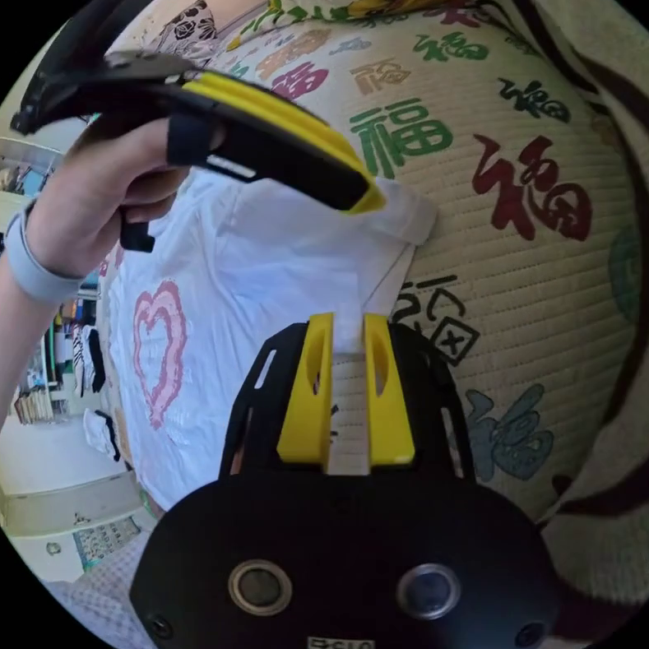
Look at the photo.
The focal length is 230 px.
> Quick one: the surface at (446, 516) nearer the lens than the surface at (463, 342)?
yes
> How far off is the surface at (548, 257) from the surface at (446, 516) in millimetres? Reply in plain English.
164 mm
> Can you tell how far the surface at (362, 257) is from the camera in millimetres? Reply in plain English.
About 161 mm.
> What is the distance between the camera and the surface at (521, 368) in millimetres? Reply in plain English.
Roughly 110 mm.
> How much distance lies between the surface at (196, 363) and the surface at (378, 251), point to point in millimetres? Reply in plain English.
Somewhere around 226 mm.
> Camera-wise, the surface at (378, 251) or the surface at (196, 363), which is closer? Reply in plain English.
The surface at (378, 251), by the look of it.
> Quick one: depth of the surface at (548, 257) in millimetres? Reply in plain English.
It's roughly 103 mm from the lens.
